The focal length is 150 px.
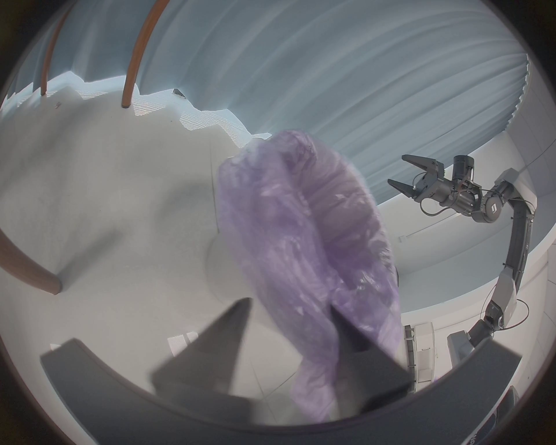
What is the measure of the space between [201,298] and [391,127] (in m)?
1.045

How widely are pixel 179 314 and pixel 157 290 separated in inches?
2.03

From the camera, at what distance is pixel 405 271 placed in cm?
165.6

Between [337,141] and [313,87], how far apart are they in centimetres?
37.8

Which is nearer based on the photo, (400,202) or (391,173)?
(391,173)

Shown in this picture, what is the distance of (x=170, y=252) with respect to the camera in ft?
0.723

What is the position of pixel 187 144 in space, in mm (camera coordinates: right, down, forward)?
(-237, -206, 327)

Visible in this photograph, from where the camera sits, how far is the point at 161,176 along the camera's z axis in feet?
0.825

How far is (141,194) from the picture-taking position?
0.212m

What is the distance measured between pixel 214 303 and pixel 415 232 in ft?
7.677

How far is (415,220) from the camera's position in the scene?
5.057 ft

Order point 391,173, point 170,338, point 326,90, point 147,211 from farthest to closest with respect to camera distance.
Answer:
point 391,173 → point 326,90 → point 147,211 → point 170,338

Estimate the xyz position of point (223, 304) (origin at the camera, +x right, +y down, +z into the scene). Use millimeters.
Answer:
(-102, 154, 251)

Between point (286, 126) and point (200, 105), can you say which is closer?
point (200, 105)

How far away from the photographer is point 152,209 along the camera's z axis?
0.220 meters

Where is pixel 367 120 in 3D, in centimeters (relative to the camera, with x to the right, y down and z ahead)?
(42.6, -49.0, 56.4)

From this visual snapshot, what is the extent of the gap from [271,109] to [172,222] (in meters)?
0.497

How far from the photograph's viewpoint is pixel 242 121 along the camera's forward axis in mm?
484

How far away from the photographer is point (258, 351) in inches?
10.33

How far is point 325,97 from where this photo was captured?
451 millimetres

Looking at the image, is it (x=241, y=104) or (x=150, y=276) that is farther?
(x=241, y=104)

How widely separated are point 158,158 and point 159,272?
0.238 metres

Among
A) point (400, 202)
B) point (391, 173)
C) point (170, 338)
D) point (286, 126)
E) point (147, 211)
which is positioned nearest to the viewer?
point (170, 338)
